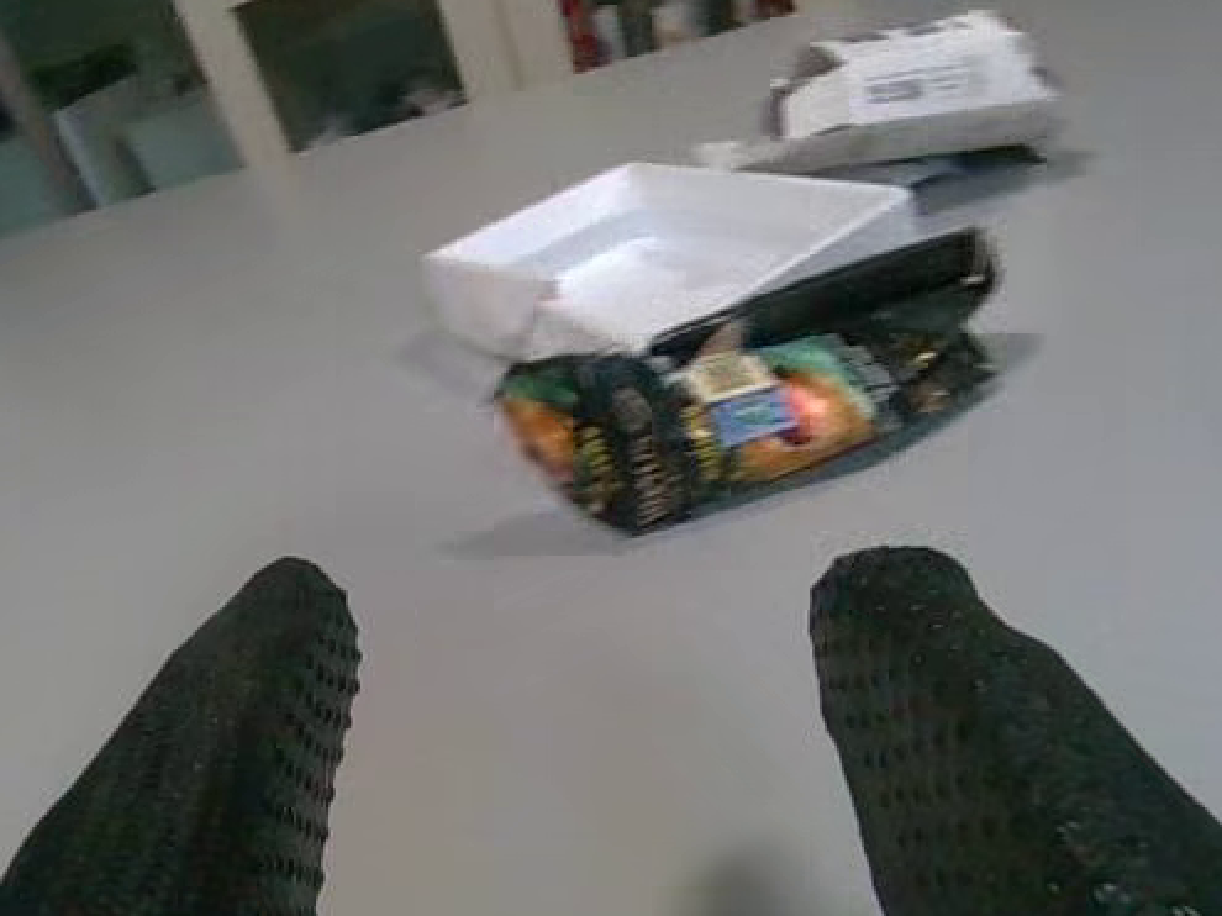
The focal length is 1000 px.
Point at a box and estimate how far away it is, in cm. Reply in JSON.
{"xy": [645, 248], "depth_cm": 39.5}
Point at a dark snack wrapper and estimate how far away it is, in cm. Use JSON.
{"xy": [835, 369], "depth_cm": 24.0}
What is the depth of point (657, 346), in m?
0.25
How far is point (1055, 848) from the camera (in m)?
0.06
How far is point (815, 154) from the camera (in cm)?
33.9
